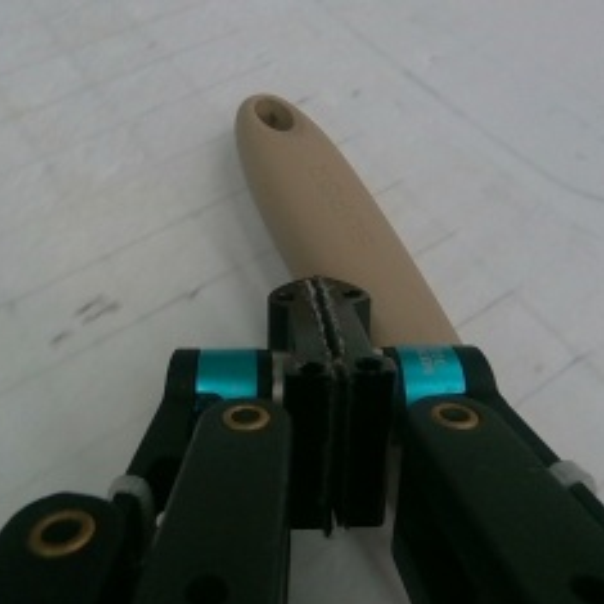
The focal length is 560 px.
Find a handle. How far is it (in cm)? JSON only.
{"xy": [337, 242], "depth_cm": 9.8}
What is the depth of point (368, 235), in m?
0.099
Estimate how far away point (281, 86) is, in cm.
16.1
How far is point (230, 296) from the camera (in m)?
0.123
